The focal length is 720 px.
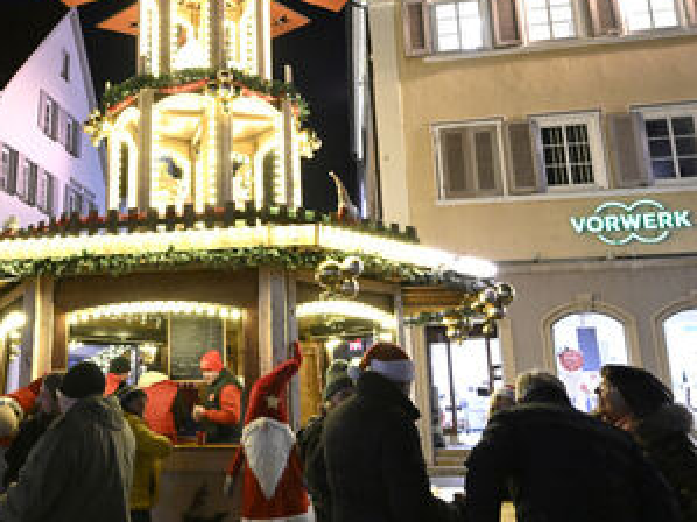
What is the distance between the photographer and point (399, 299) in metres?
10.1

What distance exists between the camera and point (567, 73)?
1734cm

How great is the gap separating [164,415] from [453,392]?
11.2 m

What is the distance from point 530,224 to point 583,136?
8.11 ft

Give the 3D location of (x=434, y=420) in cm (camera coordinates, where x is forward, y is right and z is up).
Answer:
(1677, 181, -355)

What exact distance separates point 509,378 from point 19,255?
1115 cm

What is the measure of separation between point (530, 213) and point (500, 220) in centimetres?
65

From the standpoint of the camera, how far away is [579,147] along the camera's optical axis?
672 inches

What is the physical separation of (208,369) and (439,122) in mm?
10915

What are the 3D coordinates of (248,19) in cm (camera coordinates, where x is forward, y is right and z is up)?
(1158, -168, 399)

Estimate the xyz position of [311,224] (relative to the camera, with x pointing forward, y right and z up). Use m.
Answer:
(7.86, -0.44, 0.40)

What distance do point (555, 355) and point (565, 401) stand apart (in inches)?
520

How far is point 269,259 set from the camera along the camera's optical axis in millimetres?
7751

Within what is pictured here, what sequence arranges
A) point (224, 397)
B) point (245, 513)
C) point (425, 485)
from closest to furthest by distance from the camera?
1. point (425, 485)
2. point (245, 513)
3. point (224, 397)

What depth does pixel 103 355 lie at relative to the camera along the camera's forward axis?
48.5ft

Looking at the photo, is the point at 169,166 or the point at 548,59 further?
the point at 548,59

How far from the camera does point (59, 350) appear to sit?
8.25 m

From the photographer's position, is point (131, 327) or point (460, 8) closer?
point (131, 327)

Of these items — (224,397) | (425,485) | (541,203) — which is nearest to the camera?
(425,485)

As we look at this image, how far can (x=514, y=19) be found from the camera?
1754 cm

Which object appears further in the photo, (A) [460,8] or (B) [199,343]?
(A) [460,8]

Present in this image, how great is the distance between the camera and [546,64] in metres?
17.4

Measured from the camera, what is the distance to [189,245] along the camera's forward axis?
7536mm
